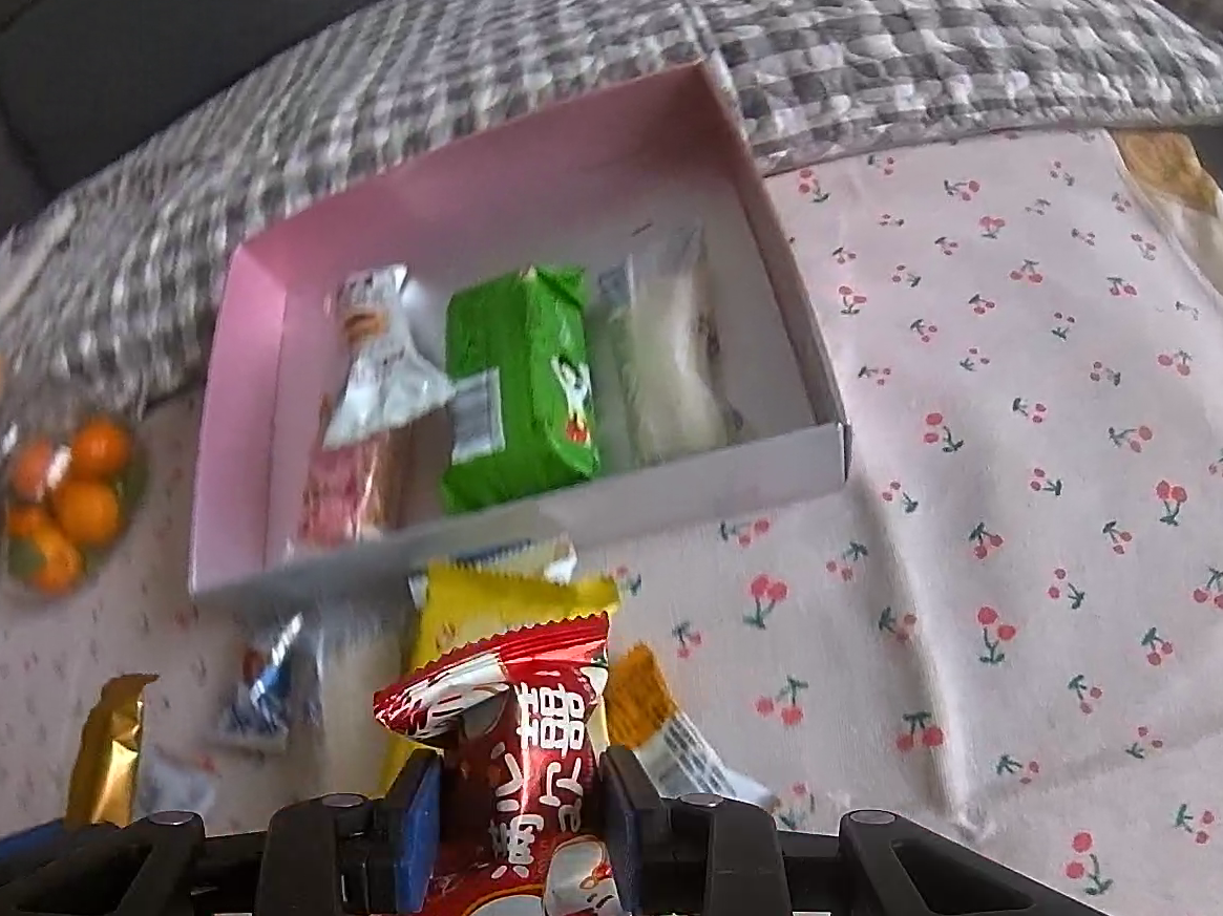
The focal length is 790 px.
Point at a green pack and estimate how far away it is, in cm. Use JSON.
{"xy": [521, 403], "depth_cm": 26.1}
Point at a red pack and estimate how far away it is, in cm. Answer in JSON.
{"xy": [521, 896], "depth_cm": 11.8}
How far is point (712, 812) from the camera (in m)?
0.093
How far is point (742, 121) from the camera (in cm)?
32.4
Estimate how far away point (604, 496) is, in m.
0.247
